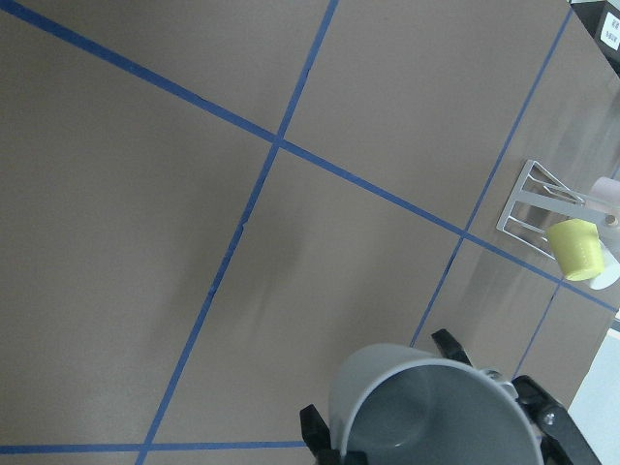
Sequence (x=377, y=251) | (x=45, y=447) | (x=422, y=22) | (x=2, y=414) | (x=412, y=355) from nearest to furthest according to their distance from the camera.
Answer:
(x=412, y=355)
(x=2, y=414)
(x=45, y=447)
(x=422, y=22)
(x=377, y=251)

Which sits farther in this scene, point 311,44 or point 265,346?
point 265,346

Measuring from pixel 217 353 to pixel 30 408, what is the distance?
0.649 feet

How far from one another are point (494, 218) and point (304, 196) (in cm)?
39.8

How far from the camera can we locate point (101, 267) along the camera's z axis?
1.456 feet

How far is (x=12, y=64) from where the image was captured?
14.04 inches

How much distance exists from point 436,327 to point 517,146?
33.6 centimetres

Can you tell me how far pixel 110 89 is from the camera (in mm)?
400

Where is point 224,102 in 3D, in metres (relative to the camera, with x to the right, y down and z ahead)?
(-0.088, -0.136, 0.459)

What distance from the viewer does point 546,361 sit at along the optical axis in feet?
3.548

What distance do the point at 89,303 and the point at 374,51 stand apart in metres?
0.423

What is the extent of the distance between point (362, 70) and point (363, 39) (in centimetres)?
3.4

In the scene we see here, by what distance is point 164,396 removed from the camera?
1.736ft

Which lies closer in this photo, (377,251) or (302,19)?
(302,19)

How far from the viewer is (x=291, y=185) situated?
0.534m

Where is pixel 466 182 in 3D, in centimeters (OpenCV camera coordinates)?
(24.5, -8.3, 70.8)

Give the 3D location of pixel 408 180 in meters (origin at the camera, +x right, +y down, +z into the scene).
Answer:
(0.138, -0.077, 0.636)

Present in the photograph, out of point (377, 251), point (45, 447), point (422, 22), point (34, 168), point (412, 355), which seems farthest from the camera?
point (377, 251)

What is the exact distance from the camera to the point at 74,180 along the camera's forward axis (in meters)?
0.406

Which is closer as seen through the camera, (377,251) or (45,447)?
(45,447)

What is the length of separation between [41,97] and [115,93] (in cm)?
5.9

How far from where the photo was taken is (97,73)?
0.390m

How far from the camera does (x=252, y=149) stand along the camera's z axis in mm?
492
